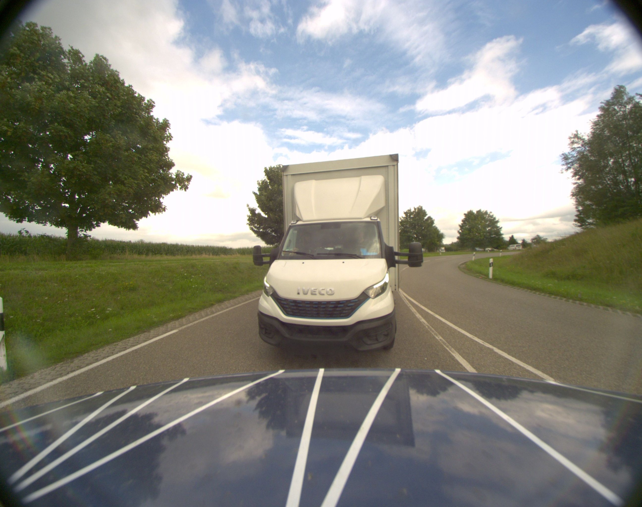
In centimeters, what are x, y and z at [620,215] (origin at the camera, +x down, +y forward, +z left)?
(-299, 1668, -2209)

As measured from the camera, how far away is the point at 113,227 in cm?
1150

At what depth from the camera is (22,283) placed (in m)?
5.49

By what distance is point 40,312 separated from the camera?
513cm

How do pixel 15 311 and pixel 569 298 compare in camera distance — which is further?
pixel 569 298

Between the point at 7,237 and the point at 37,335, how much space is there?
73.7 ft

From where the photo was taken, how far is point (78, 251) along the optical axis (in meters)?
11.3

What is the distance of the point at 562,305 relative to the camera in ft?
23.0

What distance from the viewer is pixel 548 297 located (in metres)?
8.15

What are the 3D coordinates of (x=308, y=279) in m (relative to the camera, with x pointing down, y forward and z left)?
(0.33, 3.13, 0.18)

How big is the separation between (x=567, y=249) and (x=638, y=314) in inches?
454

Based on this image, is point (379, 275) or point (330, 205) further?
point (330, 205)

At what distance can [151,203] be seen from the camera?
1272 cm

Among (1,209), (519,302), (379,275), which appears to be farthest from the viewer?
(1,209)

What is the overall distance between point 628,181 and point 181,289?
29.3m

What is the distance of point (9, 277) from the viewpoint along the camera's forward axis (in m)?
5.56

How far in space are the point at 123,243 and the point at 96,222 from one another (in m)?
15.9

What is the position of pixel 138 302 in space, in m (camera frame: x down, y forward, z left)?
(1.40, 6.87, 5.59)

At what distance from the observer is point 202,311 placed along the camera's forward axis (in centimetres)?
652

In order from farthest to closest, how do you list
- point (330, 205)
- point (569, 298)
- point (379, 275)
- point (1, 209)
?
point (1, 209) → point (569, 298) → point (330, 205) → point (379, 275)

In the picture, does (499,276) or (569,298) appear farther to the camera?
(499,276)

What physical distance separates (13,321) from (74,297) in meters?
1.29

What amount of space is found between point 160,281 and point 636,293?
17503 millimetres
